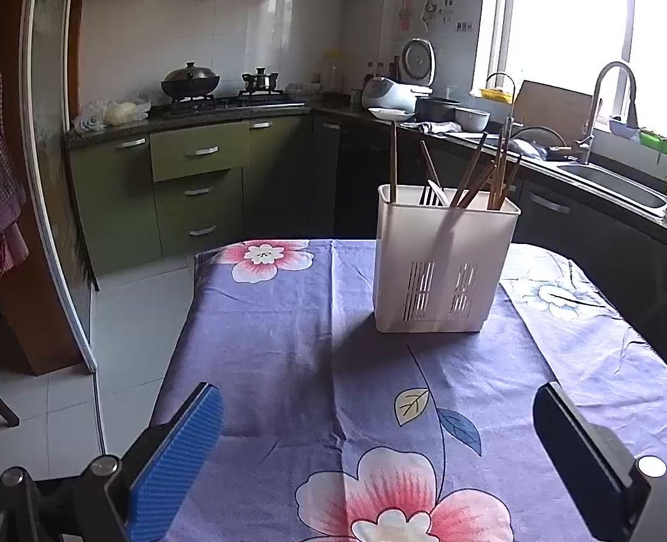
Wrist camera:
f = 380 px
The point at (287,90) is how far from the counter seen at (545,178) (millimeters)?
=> 1915 millimetres
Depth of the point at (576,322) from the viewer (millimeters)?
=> 444 millimetres
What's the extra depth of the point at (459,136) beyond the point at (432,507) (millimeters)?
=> 1030 millimetres
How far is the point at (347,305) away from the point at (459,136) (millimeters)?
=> 1052 millimetres
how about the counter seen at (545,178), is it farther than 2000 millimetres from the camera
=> no
